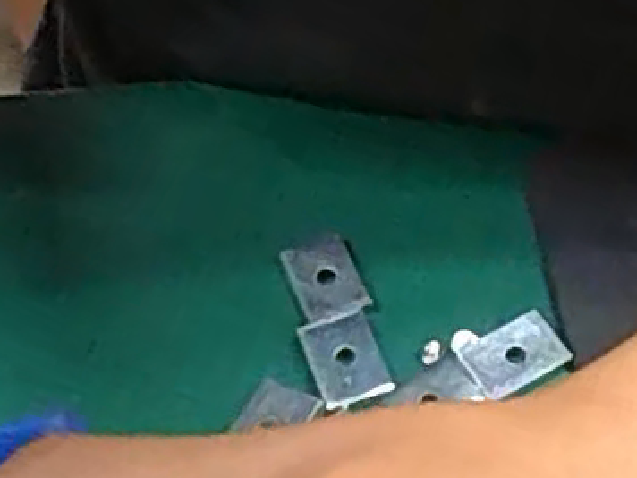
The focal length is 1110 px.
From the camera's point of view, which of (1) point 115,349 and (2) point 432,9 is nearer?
(2) point 432,9

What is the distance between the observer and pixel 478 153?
35.3cm

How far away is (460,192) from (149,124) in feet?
0.359

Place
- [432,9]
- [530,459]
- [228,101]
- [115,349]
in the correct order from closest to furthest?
[530,459] < [432,9] < [115,349] < [228,101]

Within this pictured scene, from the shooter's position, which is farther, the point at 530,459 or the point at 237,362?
the point at 237,362

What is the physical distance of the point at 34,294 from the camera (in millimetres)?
349

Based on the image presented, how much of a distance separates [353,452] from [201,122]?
23.8 cm

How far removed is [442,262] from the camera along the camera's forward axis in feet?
1.104

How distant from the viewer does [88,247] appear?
35.7 cm

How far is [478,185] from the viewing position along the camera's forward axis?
34.7cm

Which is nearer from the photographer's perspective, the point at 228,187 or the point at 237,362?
the point at 237,362

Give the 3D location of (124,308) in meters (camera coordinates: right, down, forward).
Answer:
(-0.058, 0.021, 0.344)

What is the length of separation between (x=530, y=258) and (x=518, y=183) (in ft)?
0.087

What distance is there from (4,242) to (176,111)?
70 mm

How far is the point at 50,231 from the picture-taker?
36.2cm

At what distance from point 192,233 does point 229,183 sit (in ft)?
0.069

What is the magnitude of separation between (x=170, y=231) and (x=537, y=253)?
11.5cm

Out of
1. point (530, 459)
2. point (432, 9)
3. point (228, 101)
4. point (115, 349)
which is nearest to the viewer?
point (530, 459)

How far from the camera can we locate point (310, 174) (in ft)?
1.177

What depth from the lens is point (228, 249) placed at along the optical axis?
350 millimetres

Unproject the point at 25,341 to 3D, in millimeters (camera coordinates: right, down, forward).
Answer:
(-85, 30, 340)

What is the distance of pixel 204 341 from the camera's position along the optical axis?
332mm

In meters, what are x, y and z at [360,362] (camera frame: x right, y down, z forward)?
(0.012, 0.035, 0.319)
